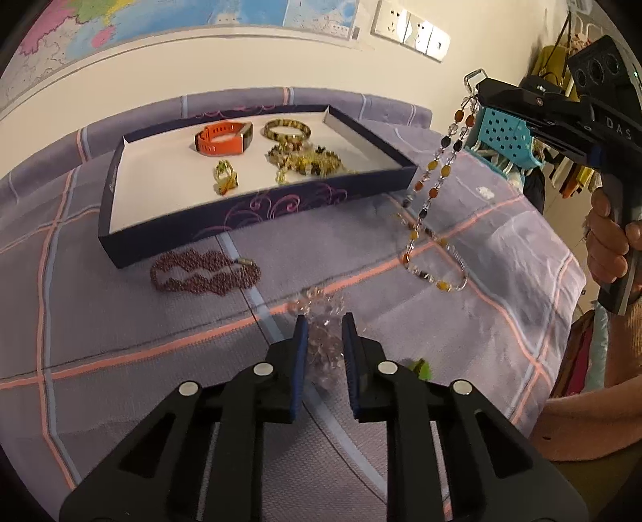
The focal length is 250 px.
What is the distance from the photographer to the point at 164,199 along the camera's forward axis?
17.7cm

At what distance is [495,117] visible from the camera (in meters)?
0.607

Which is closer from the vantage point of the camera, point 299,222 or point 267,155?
point 299,222

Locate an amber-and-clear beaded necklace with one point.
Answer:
(433, 189)

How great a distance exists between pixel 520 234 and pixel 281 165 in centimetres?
32.8

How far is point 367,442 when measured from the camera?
0.099m

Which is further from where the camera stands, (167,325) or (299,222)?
(299,222)

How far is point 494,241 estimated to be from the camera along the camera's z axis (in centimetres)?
23.6

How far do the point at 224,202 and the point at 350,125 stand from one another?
0.776 feet

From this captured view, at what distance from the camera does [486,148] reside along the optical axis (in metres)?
0.710

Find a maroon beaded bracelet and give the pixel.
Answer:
(205, 275)

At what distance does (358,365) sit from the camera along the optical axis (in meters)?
0.079

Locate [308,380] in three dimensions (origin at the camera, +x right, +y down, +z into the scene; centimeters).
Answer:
(-0.8, 6.3, 11.7)

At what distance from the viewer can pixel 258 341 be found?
0.125 metres

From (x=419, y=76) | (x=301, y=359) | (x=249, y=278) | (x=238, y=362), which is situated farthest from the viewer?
(x=419, y=76)

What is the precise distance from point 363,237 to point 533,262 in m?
0.246

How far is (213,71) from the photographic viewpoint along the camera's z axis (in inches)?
10.22

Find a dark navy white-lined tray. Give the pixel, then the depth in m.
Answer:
[257,217], 0.177 m

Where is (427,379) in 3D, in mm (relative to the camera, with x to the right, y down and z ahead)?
(60, 69, 121)

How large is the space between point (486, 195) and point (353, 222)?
26.4 cm
